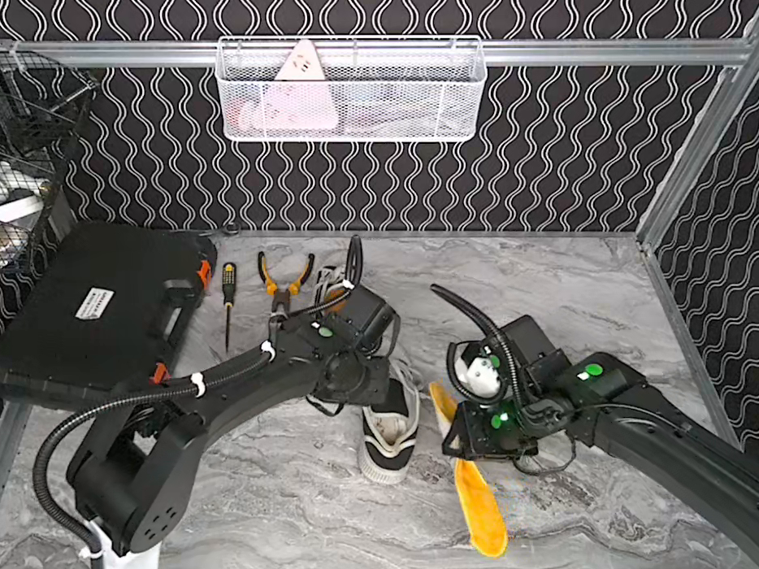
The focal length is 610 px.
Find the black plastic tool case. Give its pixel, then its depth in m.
(99, 323), 1.020 m
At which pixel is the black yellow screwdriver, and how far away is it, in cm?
(229, 269), 113.5 cm
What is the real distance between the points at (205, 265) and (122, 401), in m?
0.640
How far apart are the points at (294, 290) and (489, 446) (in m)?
0.516
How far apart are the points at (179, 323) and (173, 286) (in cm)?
6.6
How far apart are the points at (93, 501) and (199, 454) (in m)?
0.099
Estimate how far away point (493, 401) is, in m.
0.710
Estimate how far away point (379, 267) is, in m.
1.174
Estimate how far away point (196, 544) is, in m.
0.851
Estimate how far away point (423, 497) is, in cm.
89.3
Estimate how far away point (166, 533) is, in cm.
52.7
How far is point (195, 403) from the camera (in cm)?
53.1
